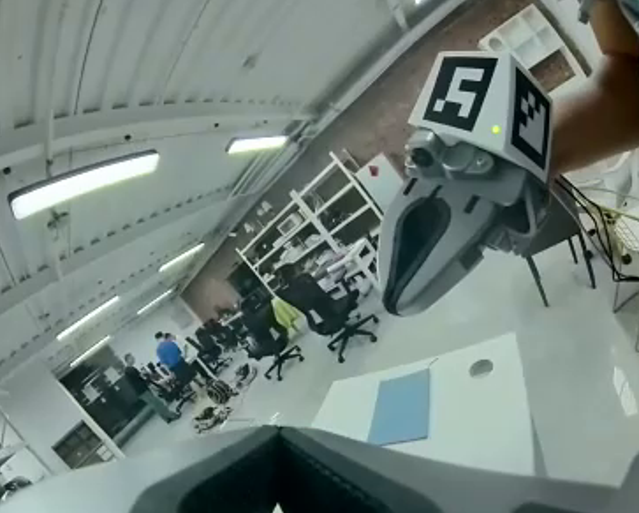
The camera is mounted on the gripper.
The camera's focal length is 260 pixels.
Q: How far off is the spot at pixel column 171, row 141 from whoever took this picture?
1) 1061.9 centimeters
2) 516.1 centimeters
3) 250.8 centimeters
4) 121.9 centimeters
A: 3) 250.8 centimeters
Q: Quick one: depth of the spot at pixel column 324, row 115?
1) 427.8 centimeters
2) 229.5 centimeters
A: 1) 427.8 centimeters
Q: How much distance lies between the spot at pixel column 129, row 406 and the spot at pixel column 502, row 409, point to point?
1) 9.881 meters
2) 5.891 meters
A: 2) 5.891 meters
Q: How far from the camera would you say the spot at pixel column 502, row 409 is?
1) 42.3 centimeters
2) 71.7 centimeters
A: 1) 42.3 centimeters
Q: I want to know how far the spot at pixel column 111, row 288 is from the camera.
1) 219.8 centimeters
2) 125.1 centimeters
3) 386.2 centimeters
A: 3) 386.2 centimeters
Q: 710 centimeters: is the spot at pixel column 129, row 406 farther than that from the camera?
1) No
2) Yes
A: 1) No
